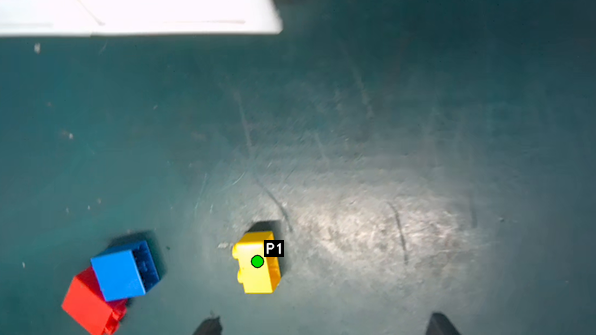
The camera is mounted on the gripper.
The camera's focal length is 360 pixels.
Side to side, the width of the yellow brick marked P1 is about 25 mm.
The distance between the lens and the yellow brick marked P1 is 226 mm.
